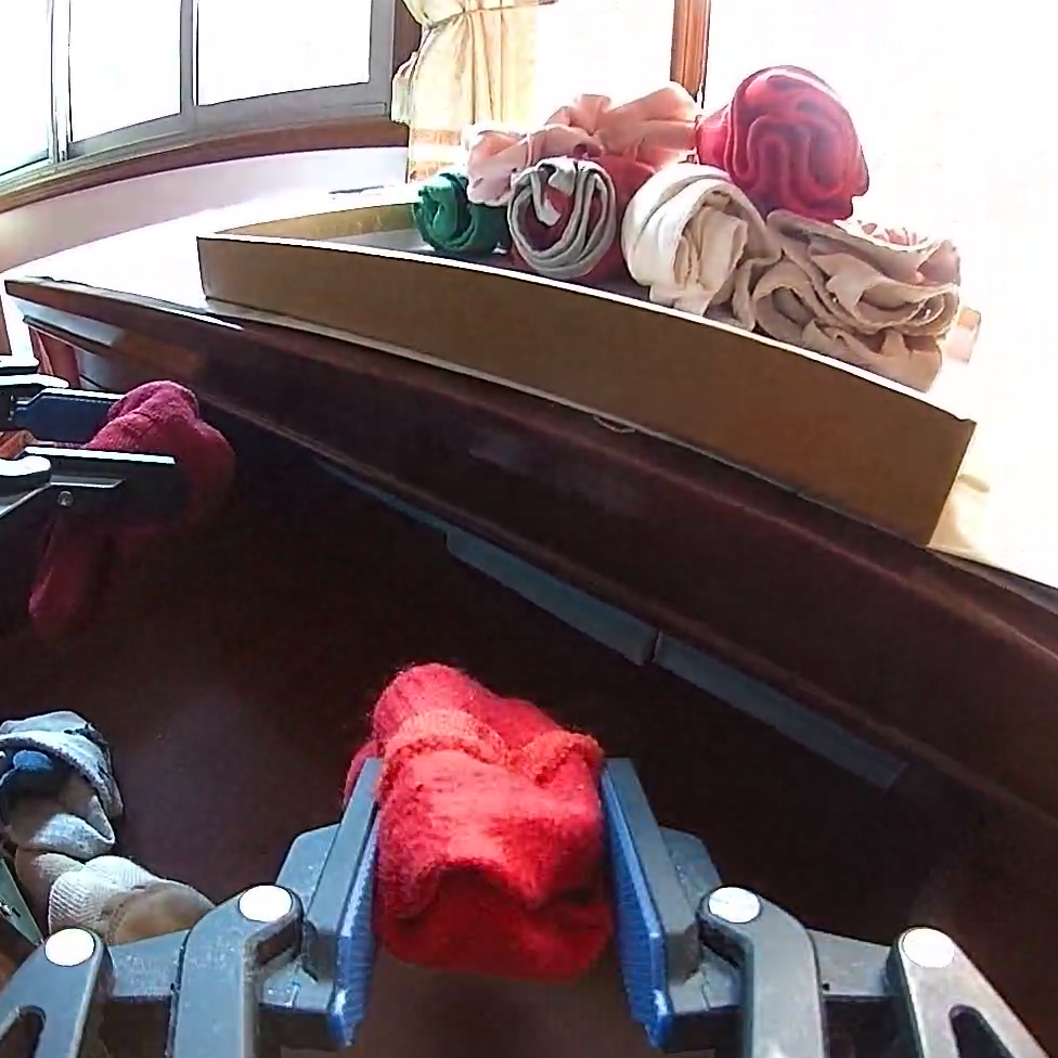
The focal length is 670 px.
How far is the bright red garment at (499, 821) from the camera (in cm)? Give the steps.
Physical size: about 3.4 cm
Endpoints: (378, 829), (600, 816)
Size in the image = sqrt((600 - 378)^2 + (829 - 816)^2) = 222 px
Depth = focal length * physical size / size in the image = 670 * 3.4 / 222 = 10.3 cm
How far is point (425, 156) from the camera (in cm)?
103.0
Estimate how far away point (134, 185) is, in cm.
127.1
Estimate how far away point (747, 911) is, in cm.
7.3
